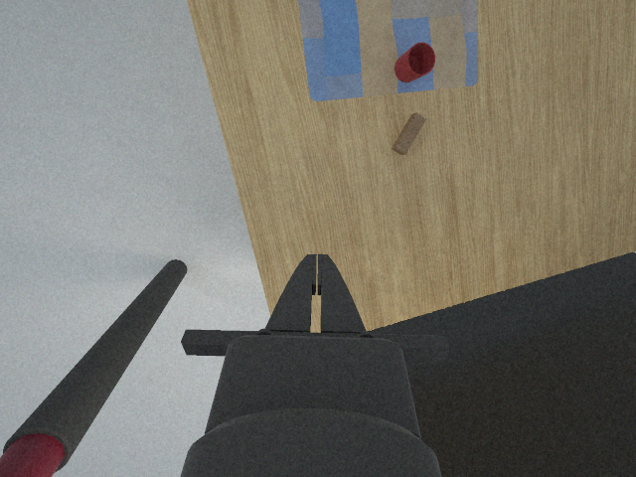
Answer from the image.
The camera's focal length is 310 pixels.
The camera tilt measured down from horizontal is 73 degrees.
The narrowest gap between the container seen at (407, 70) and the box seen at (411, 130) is 4.6 cm.
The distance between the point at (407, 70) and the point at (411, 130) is 8.5 cm.
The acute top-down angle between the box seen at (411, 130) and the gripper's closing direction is 61 degrees.
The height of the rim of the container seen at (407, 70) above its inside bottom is 3.9 cm.
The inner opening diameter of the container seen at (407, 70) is 3.9 cm.
